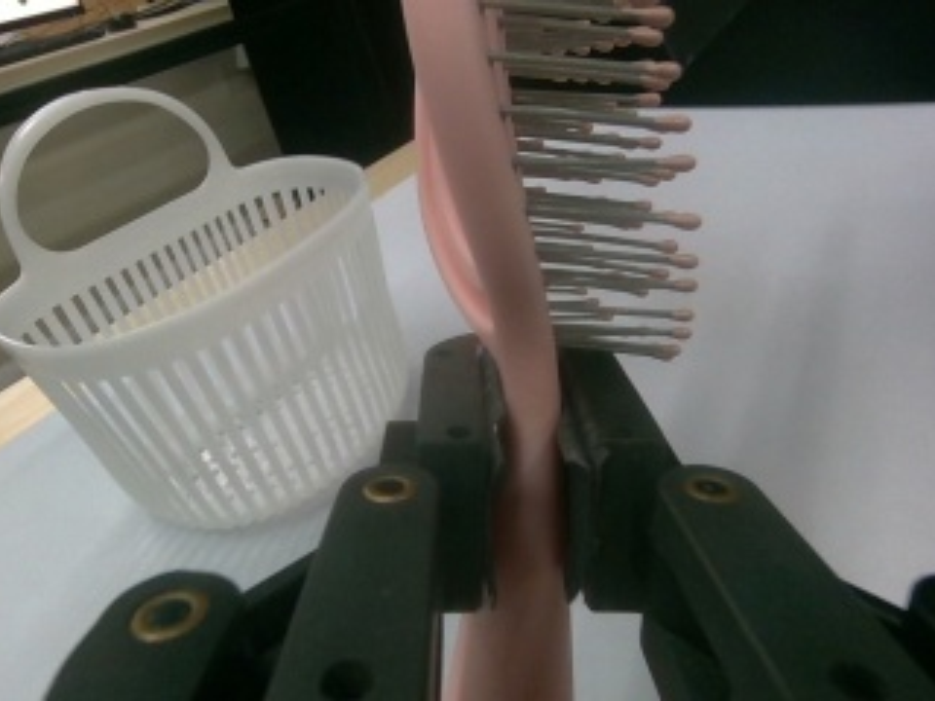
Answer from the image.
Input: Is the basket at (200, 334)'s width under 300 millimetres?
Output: yes
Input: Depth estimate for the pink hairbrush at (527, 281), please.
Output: It's 8.1 centimetres away.
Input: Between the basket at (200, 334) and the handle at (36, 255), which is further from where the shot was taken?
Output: Probably the handle.
